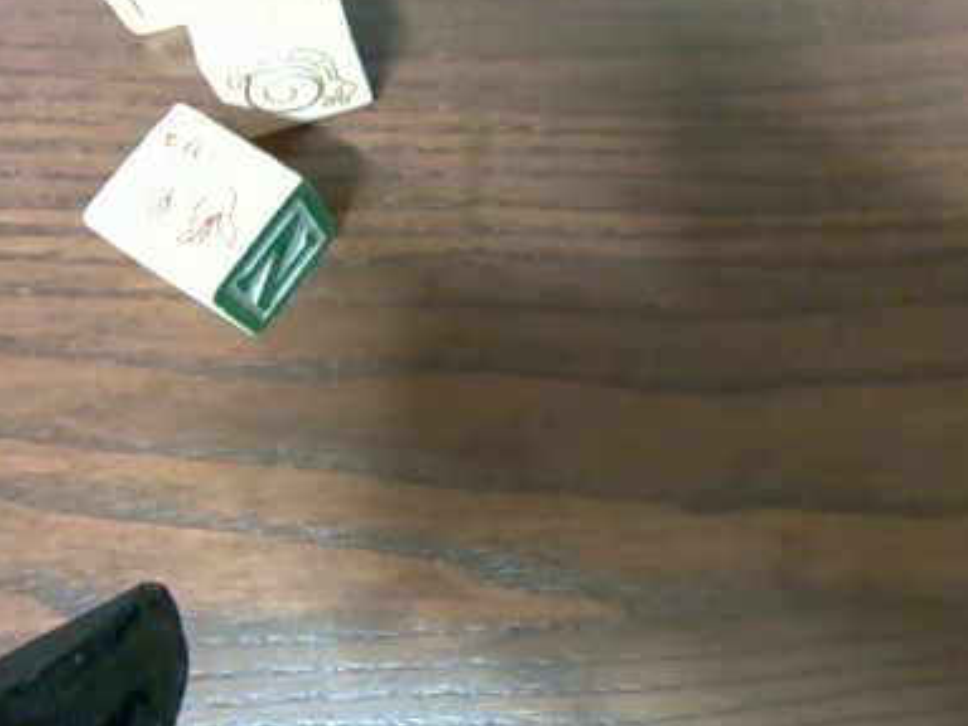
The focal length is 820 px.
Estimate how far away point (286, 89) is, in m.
0.176
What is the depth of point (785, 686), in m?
0.169
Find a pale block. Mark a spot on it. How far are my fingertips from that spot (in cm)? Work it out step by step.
Where the fingertips would meet: at (570, 655), depth ≈ 9.5 cm
Pale block: at (213, 215), depth ≈ 15.3 cm
Ahead = object depth − fingertip depth = 15.3 − 9.5 = 5.8 cm
Right of the fingertips ≈ -6.7 cm
Down from the fingertips ≈ -6.1 cm
Distance = √(ahead² + right² + down²) = √(5.8² + (-6.7)² + (-6.1)²) = 10.8 cm
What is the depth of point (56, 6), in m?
0.195
